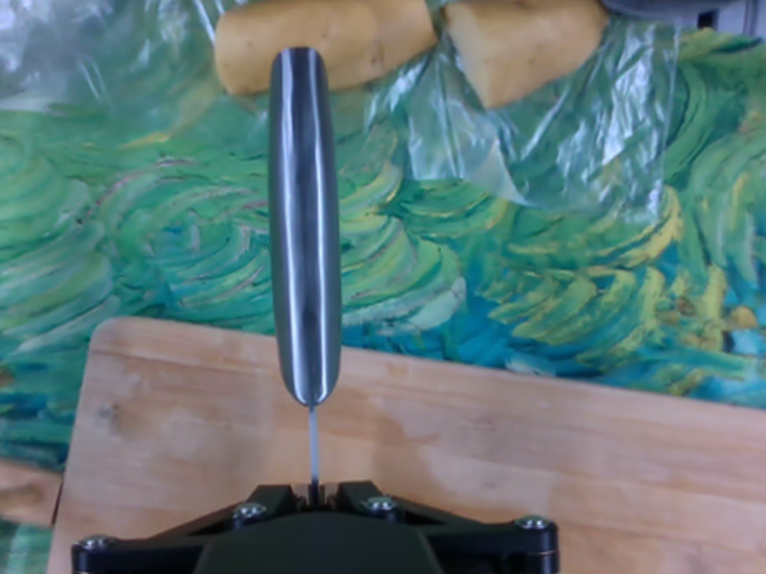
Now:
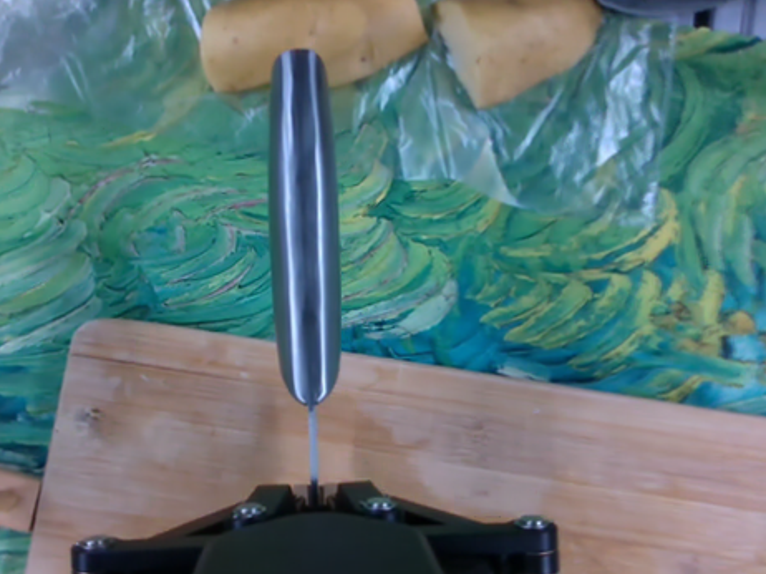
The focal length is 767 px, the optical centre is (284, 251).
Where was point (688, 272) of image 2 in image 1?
[692, 268]
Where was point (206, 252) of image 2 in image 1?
[220, 251]
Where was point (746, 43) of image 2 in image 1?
[749, 44]
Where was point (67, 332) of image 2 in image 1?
[86, 330]
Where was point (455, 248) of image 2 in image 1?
[463, 245]
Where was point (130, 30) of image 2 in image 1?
[145, 34]
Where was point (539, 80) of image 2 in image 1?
[546, 81]
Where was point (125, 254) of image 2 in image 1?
[141, 253]
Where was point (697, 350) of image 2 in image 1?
[699, 345]
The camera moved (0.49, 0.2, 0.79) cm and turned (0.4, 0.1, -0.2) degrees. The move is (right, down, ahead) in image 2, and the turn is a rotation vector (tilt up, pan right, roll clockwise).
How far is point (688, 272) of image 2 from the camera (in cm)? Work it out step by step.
In image 1: (692, 268)
Lens distortion: too large to triangulate
Depth ≈ 33.8 cm
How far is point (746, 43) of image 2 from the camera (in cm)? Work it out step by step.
In image 1: (749, 44)
Lens distortion: too large to triangulate
Depth ≈ 35.9 cm
